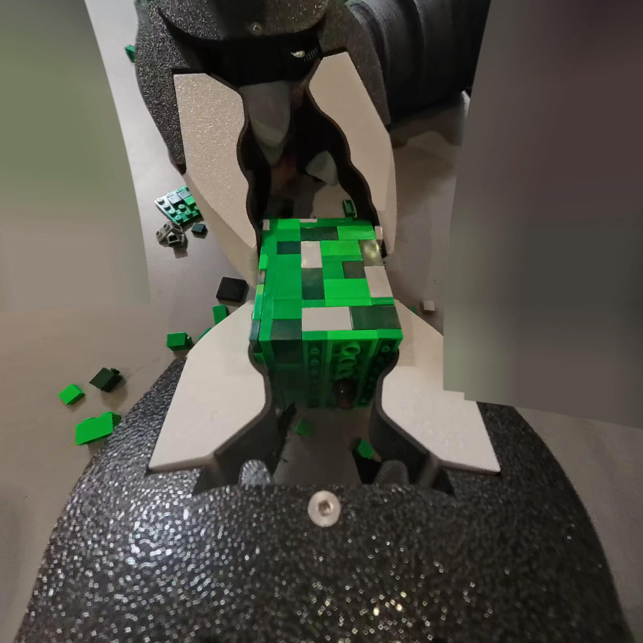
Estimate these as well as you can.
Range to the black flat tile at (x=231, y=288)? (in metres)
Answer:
0.177m
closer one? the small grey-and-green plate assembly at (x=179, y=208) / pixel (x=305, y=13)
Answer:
pixel (x=305, y=13)
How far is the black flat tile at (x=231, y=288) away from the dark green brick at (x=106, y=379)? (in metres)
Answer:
0.083m
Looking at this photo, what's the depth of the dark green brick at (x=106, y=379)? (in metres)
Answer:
0.142m
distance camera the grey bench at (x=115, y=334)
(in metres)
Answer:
0.161m
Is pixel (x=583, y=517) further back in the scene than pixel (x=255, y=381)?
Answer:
no
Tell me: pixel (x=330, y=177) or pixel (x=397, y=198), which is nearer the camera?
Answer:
pixel (x=330, y=177)
